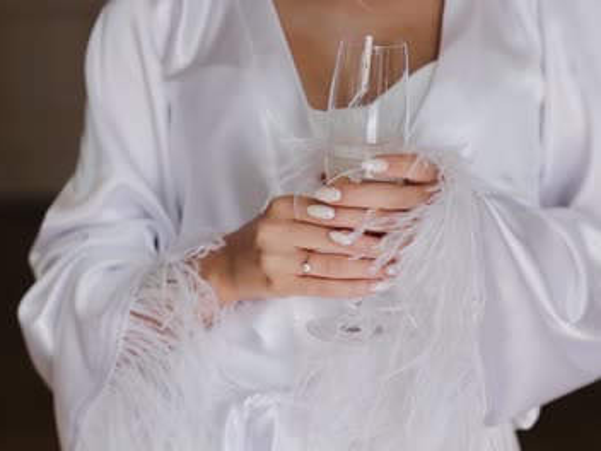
camera to the champagne flute distance pls
(Unit: meters) Answer: Its depth is about 1.53 metres.
camera to pixel (519,308) distance pls
(Unit: meters) Answer: Its depth is about 1.62 metres.
camera to pixel (595,176) distance pls
(Unit: meters) Answer: Its depth is about 1.66 metres.
camera to pixel (412,359) distance pls
(Unit: meters) Answer: Its depth is about 1.58 metres.
camera to pixel (422,275) distance pls
(Unit: meters) Answer: Its depth is about 1.56 metres.
Please estimate how far pixel (519,308) lies from the champagne flute @ (362,139). (Unit: meters) Answer: The distance is about 0.20 metres.
Give an estimate of the distance between pixel (595,176) and pixel (412,359). (Unit: meters) Answer: ~0.22 metres
